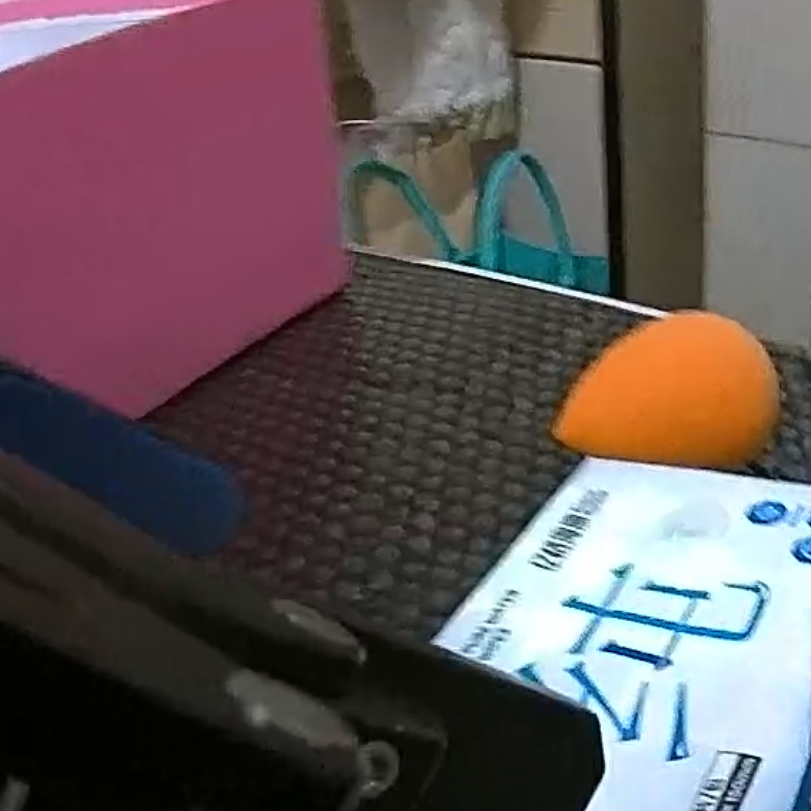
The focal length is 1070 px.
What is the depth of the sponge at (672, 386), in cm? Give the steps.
Real size ≈ 4.6 cm
Opposite edges: (579, 377), (778, 397)
Apparent size = sqrt((778 - 579)^2 + (397 - 377)^2) = 200 px
Distance = focal length * real size / apparent size = 1070 * 4.6 / 200 = 24.6 cm
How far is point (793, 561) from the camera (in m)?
0.190
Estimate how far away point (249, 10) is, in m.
0.277
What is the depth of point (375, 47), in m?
1.169
